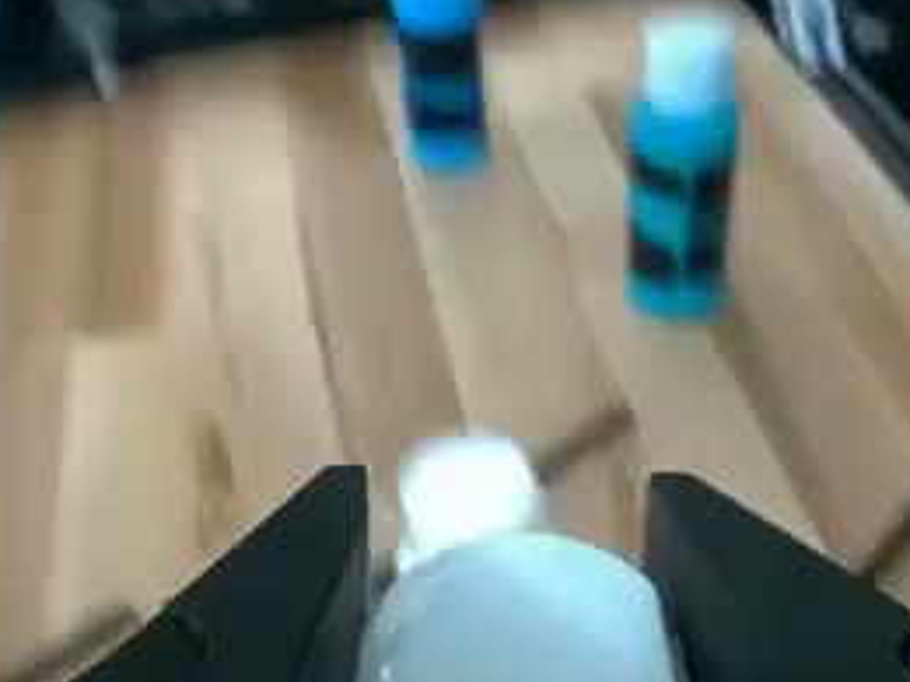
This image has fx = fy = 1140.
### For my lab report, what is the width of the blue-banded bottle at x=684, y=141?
Approximately 1.2 inches.

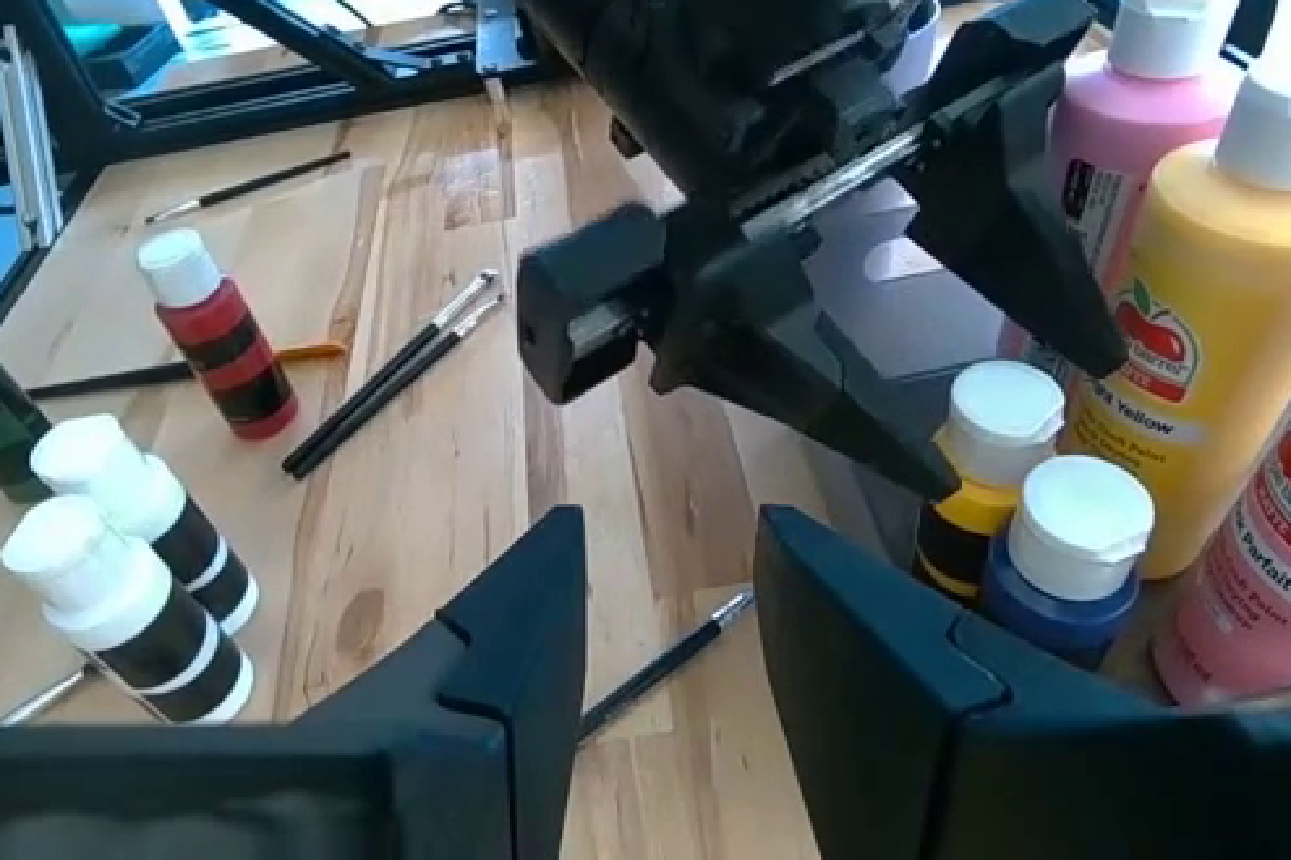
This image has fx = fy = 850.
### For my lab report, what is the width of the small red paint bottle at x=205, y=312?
Approximately 1.2 inches.

